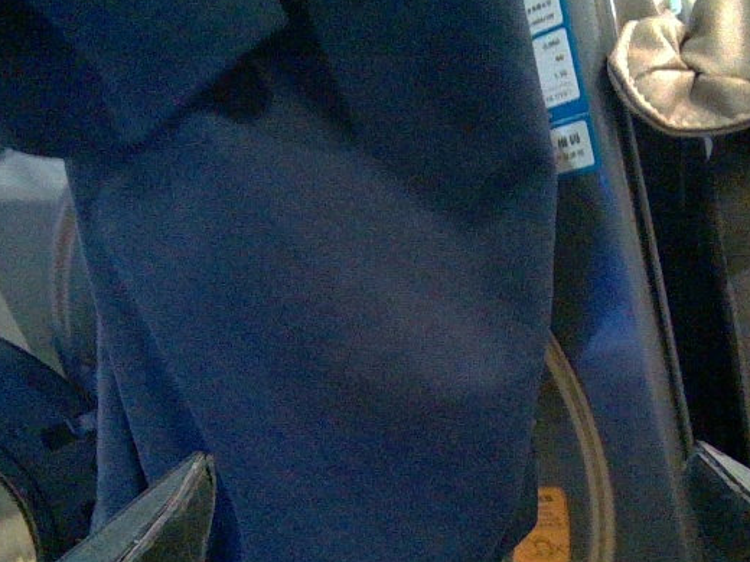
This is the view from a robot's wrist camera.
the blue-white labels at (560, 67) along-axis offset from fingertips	183 millimeters
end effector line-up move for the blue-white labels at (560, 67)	63 millimeters right, then 47 millimeters up
